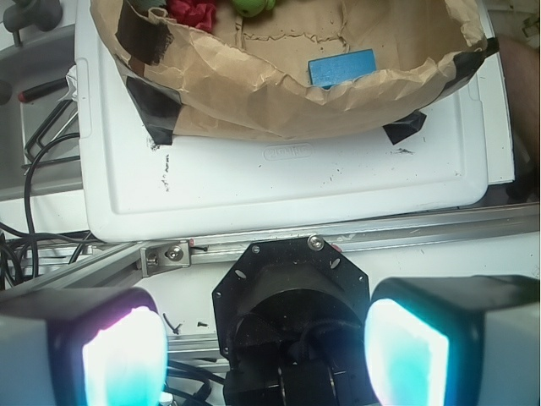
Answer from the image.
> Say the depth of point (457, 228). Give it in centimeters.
Point (457, 228) sits about 28.0 cm away.
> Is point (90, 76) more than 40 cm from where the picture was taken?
No
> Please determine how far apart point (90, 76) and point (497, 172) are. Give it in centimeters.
About 44.8 cm apart.
